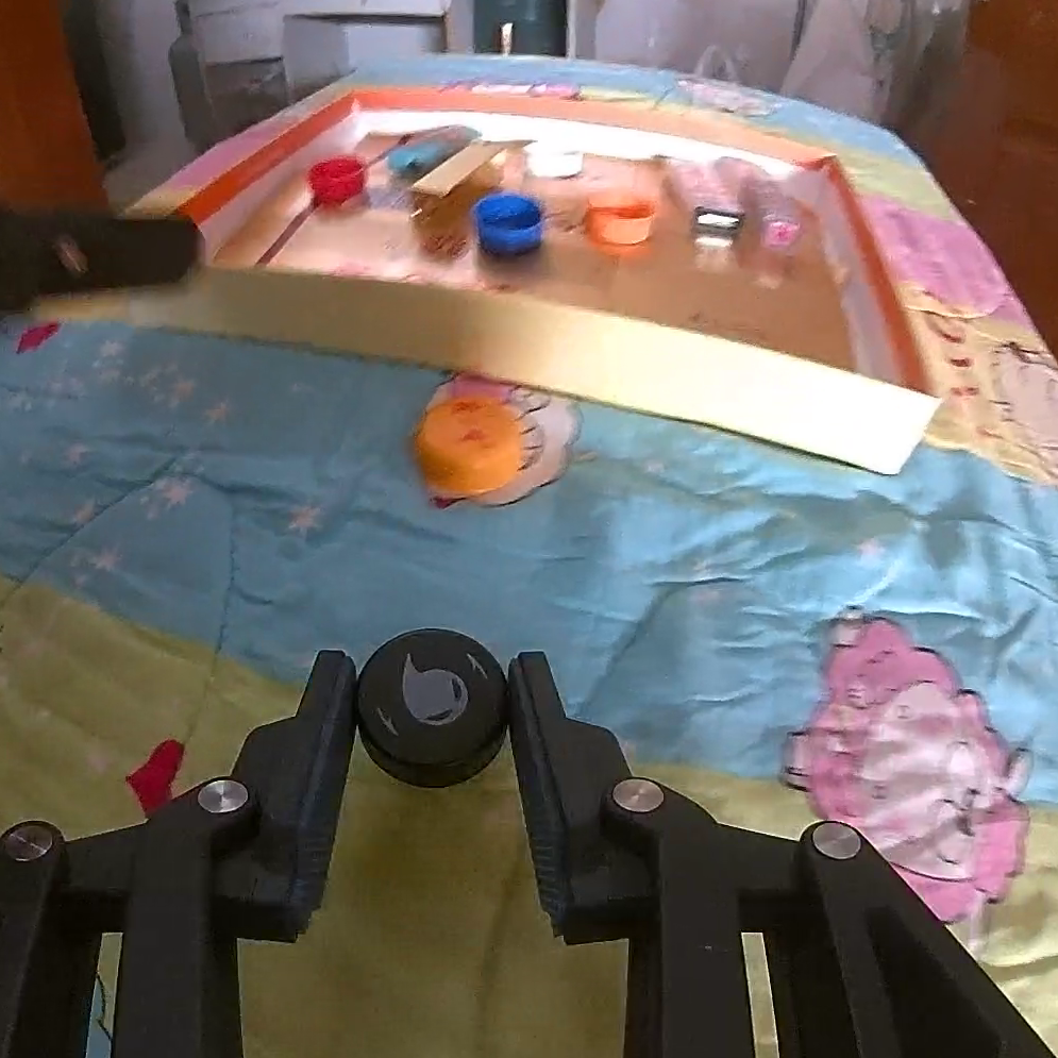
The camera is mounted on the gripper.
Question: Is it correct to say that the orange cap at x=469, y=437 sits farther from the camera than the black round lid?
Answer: Yes.

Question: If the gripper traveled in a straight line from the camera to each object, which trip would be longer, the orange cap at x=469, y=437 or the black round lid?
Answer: The orange cap.

